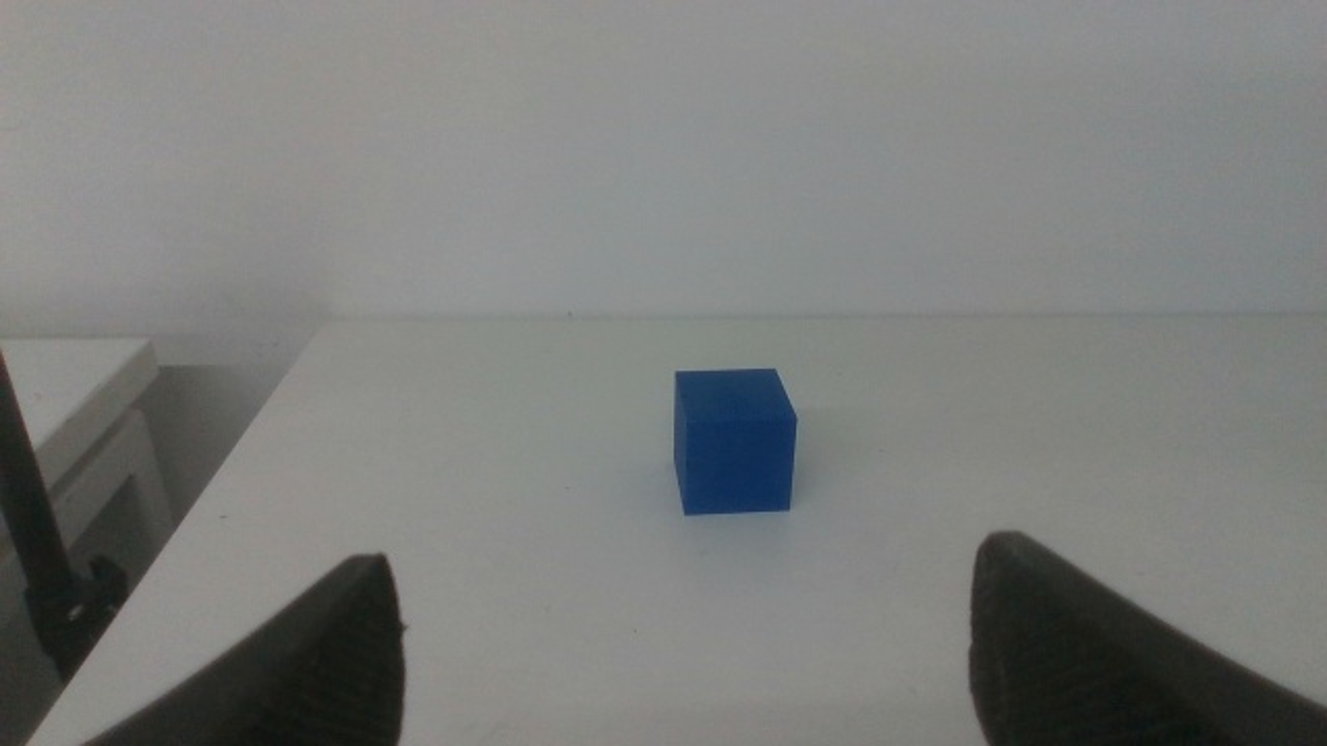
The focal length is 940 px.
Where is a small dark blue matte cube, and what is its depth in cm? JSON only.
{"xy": [735, 417], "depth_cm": 41.2}
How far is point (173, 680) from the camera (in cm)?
34.0
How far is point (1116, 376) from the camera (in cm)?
56.8
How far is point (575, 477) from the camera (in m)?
0.469
